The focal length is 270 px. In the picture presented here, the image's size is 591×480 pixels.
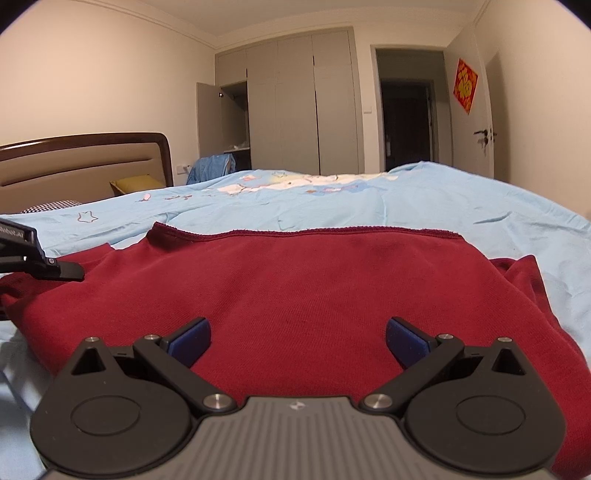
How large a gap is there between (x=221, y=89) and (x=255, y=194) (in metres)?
2.936

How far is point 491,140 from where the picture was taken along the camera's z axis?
63.85 inches

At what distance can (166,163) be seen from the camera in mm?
2093

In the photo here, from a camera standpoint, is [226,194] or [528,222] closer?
[528,222]

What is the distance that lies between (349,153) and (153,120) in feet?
6.704

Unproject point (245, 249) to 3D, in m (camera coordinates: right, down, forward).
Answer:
(-0.054, -0.005, 0.265)

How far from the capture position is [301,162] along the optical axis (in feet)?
9.520

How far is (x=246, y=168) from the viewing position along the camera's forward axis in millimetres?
3199

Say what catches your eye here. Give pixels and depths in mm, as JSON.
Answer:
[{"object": "padded headboard", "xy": [81, 166], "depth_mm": 1319}, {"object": "yellow pillow", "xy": [135, 183], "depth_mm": 1640}, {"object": "dark doorway", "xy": [406, 122], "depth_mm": 3776}, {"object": "sheet", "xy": [443, 206], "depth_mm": 465}]

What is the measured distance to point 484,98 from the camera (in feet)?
5.023

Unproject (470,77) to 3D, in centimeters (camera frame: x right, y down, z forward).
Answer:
(148.8, -154.9, 166.1)

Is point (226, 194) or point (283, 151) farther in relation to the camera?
point (283, 151)

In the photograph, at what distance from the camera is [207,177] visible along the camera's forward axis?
2.663 metres

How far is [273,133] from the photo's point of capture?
288.5 centimetres

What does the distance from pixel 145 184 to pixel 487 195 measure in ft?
6.539

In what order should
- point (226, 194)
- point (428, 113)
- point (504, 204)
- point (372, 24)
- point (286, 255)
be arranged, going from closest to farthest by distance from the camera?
point (286, 255) < point (504, 204) < point (226, 194) < point (372, 24) < point (428, 113)

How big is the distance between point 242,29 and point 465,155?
3027mm

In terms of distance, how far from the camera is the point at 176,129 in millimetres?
2435
